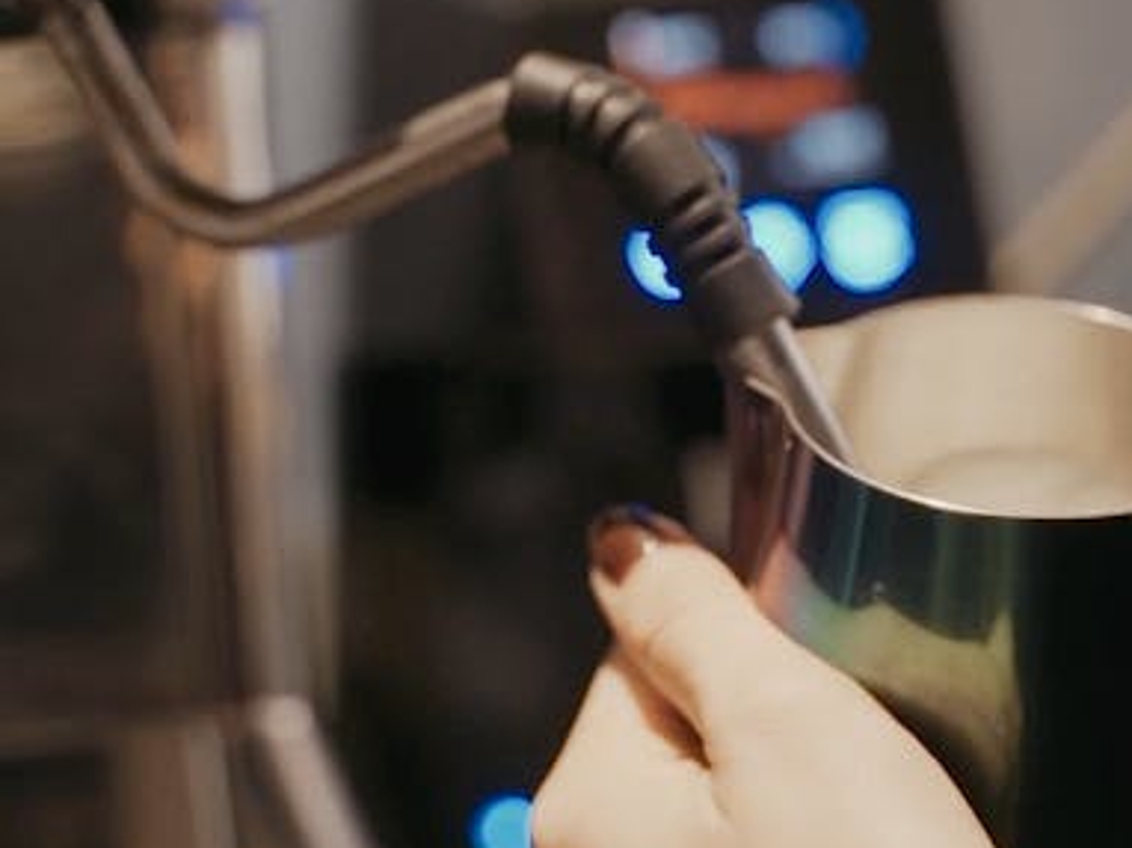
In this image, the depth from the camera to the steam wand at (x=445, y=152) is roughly 0.737 m.
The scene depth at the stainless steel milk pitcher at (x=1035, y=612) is 0.662 m.
